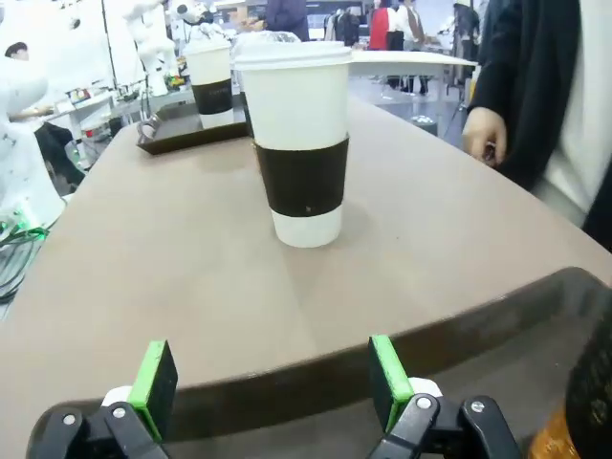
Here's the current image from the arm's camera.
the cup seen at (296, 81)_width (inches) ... 2.8
